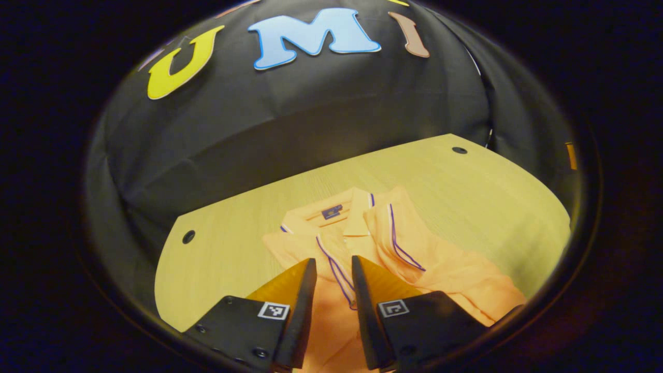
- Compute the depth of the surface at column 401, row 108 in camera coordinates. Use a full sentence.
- The estimated depth of the surface at column 401, row 108 from the camera is 45.9 cm.
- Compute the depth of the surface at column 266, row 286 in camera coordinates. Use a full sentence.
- The estimated depth of the surface at column 266, row 286 from the camera is 8.7 cm.
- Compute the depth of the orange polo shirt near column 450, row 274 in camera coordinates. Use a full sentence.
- The estimated depth of the orange polo shirt near column 450, row 274 from the camera is 14.5 cm.
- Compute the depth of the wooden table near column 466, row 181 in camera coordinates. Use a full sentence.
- The estimated depth of the wooden table near column 466, row 181 from the camera is 29.1 cm.
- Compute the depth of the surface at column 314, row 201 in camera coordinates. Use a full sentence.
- The estimated depth of the surface at column 314, row 201 from the camera is 35.8 cm.
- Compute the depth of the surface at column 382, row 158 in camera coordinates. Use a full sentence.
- The estimated depth of the surface at column 382, row 158 from the camera is 46.1 cm.
